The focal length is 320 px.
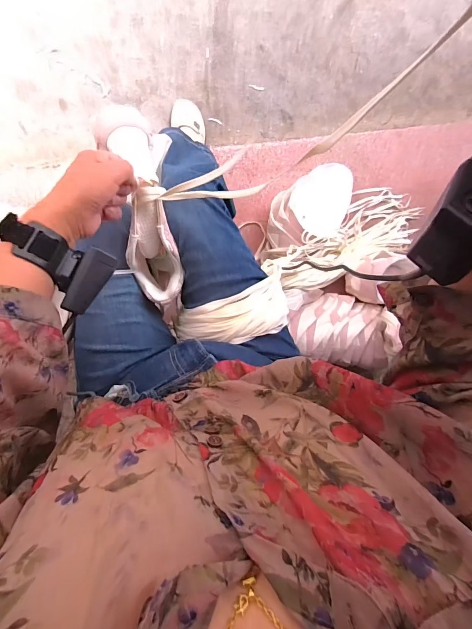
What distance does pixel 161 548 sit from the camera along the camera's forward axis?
0.540ft

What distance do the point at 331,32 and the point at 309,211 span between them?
1.694 feet

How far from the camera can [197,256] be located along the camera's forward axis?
46.0 cm

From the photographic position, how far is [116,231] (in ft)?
1.465

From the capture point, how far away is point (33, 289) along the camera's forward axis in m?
0.283

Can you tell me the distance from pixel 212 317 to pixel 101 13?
2.952 ft

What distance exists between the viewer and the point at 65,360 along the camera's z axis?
315 millimetres

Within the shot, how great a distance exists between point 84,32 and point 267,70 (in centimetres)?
47.6

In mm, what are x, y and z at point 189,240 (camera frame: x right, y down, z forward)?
(-66, -105, 457)

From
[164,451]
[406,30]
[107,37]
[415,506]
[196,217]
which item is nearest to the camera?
[415,506]

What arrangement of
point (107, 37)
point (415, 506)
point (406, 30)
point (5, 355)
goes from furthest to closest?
point (406, 30)
point (107, 37)
point (5, 355)
point (415, 506)

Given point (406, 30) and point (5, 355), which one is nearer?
point (5, 355)

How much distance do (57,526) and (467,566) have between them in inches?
8.41

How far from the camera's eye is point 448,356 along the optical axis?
8.80 inches

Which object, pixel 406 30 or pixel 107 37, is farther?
pixel 406 30

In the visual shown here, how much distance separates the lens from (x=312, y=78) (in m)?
0.898

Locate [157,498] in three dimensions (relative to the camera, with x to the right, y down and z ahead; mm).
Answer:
(-45, 106, 185)

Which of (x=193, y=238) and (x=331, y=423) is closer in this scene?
(x=331, y=423)

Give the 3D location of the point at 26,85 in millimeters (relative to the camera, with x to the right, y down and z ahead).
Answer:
(-521, -570, 805)

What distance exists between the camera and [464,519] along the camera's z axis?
188mm

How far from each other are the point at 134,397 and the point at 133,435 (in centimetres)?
14.8

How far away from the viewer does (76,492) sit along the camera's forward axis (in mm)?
190

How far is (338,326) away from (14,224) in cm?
75.8
